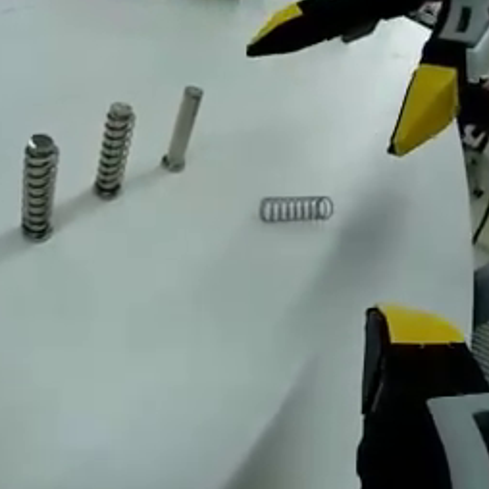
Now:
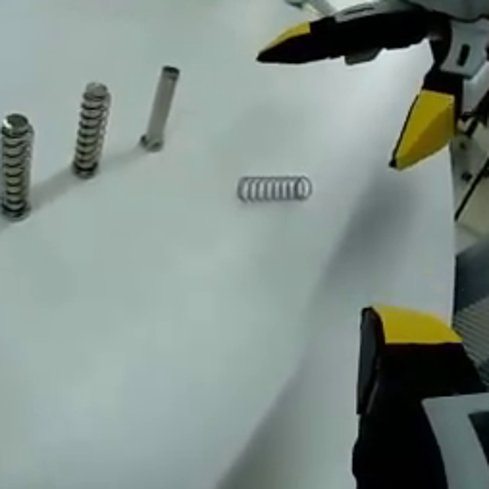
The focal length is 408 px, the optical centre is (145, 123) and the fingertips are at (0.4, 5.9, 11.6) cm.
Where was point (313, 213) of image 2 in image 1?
[334, 232]
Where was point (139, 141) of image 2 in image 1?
[161, 162]
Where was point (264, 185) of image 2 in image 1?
[287, 206]
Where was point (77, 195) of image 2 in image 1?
[99, 216]
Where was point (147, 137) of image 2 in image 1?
[168, 158]
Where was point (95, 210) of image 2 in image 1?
[116, 231]
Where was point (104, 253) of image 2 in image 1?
[127, 274]
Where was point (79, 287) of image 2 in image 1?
[102, 309]
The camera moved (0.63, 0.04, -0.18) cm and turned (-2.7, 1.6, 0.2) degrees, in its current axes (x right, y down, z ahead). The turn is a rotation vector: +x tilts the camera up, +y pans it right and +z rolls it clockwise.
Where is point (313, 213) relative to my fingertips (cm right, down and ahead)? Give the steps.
Same point in image 1: (334, 232)
Lens distortion: too large to triangulate
Depth by eye ~ 25.3 cm
Right of the camera ~ 11.4 cm
Down from the camera ~ 6.1 cm
From the fingertips = (right, down, depth) - fingertips = (11.4, 6.1, 25.3) - (0.4, 5.9, 11.6) = (11.0, 0.2, 13.7) cm
Between the fingers? no
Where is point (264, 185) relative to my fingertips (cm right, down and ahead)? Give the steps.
Same point in image 1: (287, 206)
Lens distortion: small
Without the rotation = (287, 206) rotated by (2.7, -1.6, -0.2) degrees = (273, 185)
Disparity in x = 273 - 264 = 9 px, too small to triangulate
Depth by eye ~ 25.8 cm
Right of the camera ~ 7.9 cm
Down from the camera ~ 4.1 cm
From the fingertips = (right, down, depth) - fingertips = (7.9, 4.1, 25.8) - (0.4, 5.9, 11.6) = (7.5, -1.8, 14.2) cm
Between the fingers? no
